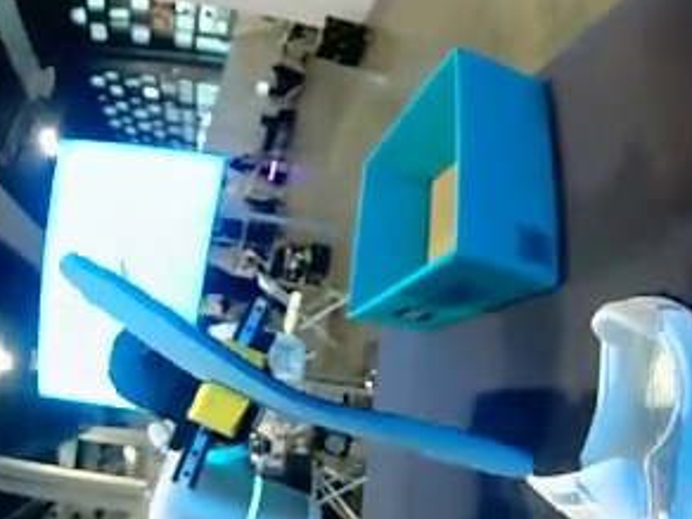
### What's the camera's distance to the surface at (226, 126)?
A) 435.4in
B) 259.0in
B

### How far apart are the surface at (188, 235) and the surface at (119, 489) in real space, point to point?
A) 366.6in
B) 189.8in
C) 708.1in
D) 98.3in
B

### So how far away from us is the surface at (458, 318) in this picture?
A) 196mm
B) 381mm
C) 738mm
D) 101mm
C

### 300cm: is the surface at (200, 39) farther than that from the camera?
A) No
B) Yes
B

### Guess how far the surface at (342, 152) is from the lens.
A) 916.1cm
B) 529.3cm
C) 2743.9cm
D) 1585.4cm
B

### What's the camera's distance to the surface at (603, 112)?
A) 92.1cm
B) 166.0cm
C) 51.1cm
C

